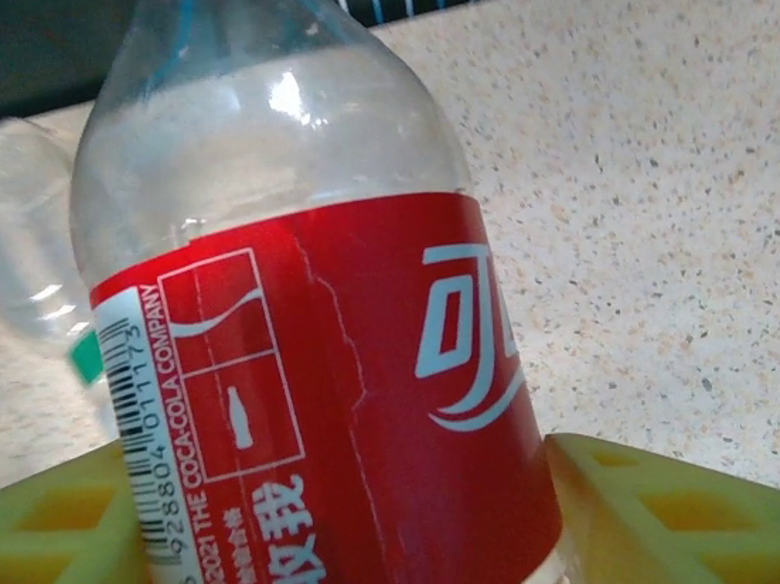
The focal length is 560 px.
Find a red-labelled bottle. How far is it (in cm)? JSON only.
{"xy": [331, 359], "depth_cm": 6.1}
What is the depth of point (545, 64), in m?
0.292
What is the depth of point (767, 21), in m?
0.281
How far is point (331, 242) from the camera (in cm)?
6.3
